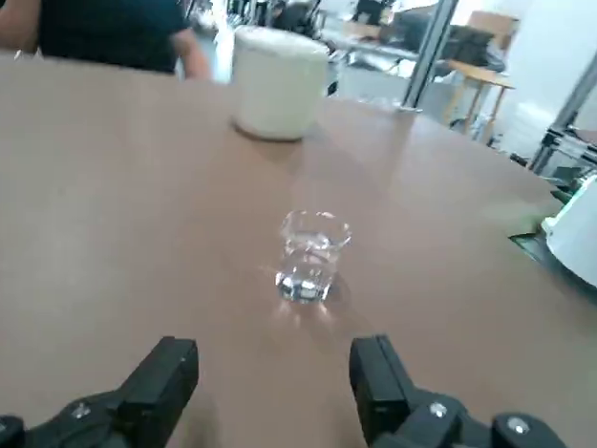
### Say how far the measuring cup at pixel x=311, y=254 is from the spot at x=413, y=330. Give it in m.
My estimate is 0.102m.

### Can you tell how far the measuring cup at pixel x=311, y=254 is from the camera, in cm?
About 27.6cm.

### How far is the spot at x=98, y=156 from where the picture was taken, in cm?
The depth is 41.5cm.

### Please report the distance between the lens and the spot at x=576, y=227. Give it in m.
0.403m from the camera.

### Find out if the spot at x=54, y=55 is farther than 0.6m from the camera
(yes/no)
yes

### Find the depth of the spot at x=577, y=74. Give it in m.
3.035m, roughly.

